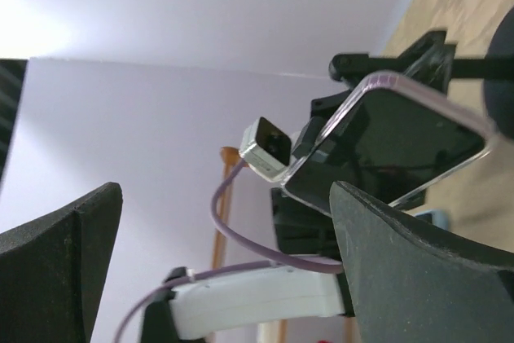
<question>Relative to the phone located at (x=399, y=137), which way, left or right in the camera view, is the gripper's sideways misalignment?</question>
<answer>left</answer>
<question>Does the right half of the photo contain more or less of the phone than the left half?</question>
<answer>more</answer>
